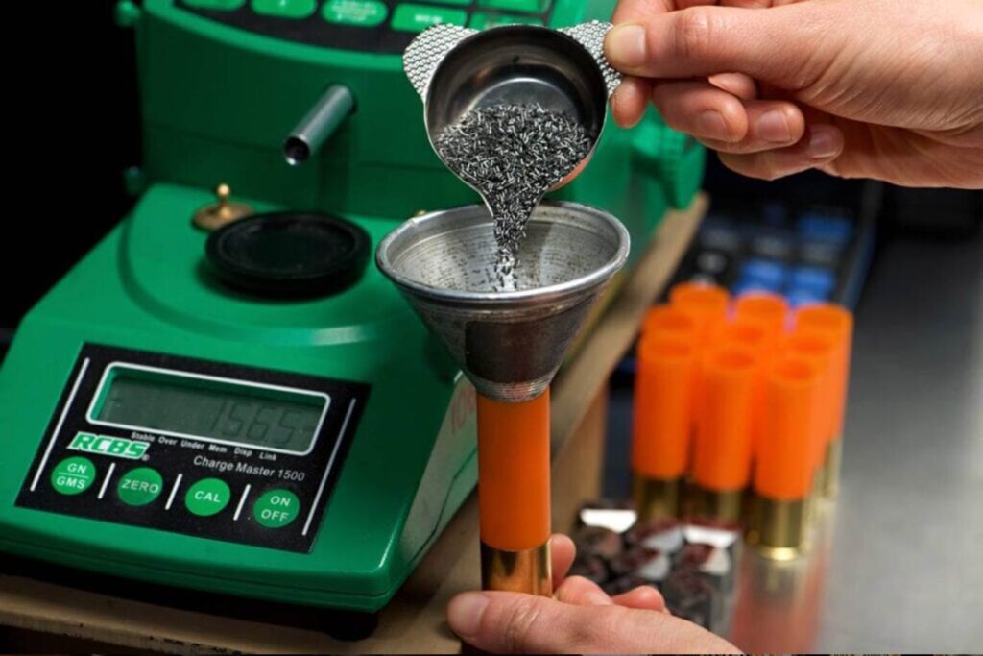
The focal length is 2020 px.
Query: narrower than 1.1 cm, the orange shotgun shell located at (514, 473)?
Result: nope
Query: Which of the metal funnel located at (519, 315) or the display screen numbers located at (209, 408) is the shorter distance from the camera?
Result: the metal funnel
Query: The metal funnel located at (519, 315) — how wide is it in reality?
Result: ~6.3 cm
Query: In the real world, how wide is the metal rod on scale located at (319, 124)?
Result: ~1.1 cm
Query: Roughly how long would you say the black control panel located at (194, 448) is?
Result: ~10.1 cm
